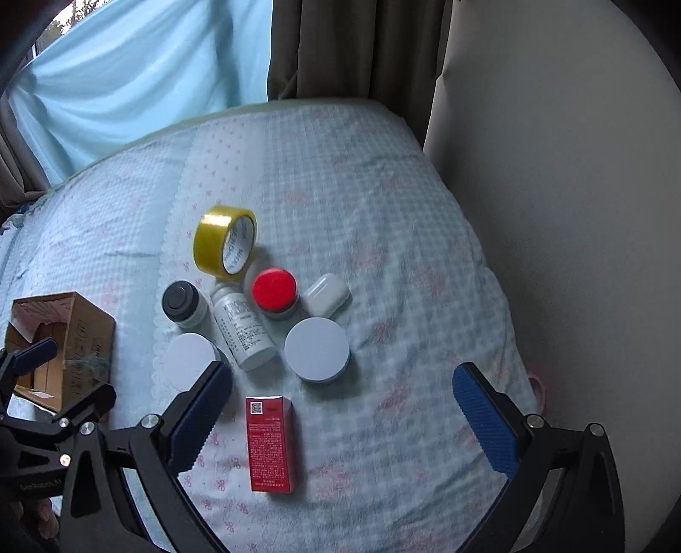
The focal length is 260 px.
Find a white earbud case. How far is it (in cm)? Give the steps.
Location: (326, 295)
Opposite edges: (307, 313), (343, 280)
Apparent size = sqrt((343 - 307)^2 + (313 - 280)^2) = 49 px
True size ≈ 5.8 cm
Depth = focal length * true size / apparent size = 260 * 5.8 / 49 = 30.8 cm
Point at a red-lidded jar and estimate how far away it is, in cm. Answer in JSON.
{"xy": [274, 290], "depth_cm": 29.2}
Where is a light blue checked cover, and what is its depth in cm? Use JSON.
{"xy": [383, 221], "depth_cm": 37.7}
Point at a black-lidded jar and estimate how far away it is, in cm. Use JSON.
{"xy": [183, 304], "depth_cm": 27.3}
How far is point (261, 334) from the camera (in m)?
0.27
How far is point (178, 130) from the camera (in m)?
0.50
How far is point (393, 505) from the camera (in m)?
0.21
